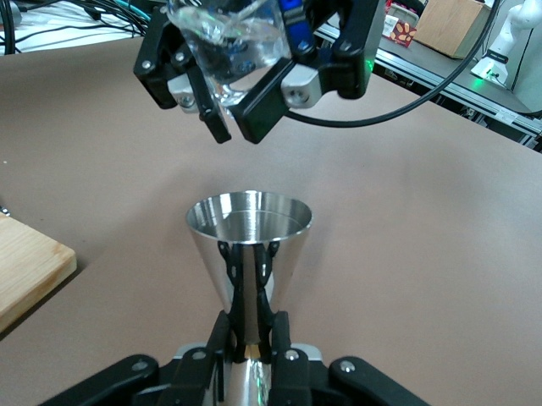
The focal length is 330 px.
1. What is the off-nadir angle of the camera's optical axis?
54 deg
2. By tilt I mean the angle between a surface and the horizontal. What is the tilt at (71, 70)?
0 deg
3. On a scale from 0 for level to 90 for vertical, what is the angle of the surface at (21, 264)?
1 deg
